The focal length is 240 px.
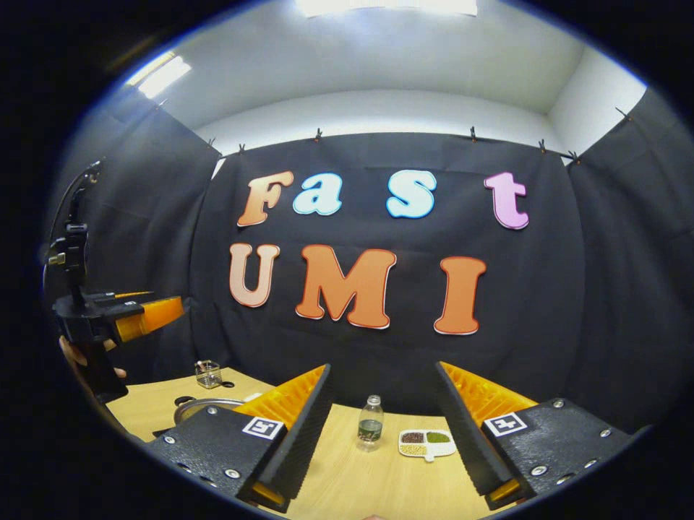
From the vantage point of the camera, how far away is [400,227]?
2.756 feet

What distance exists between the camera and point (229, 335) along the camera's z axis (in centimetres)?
98.5

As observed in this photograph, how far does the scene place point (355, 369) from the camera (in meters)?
0.785

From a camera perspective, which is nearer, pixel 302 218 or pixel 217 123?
pixel 302 218

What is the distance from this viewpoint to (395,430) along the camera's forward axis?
0.504 meters

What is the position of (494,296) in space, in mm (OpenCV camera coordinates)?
(526, 149, 695)

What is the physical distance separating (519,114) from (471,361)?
1956 millimetres

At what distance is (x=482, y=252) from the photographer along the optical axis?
734mm

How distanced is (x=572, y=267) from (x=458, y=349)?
24.28 inches

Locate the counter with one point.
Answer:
(364, 477)

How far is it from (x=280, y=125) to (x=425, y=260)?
1.796m

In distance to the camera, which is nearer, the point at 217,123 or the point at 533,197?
the point at 533,197

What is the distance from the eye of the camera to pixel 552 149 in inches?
28.00

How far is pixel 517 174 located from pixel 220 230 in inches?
58.66

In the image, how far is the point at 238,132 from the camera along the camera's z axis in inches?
70.98

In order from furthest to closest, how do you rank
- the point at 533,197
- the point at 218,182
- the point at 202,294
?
the point at 218,182 > the point at 202,294 > the point at 533,197

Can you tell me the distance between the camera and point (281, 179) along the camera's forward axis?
3.527 feet

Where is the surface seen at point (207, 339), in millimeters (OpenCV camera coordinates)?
(-748, 452, 988)
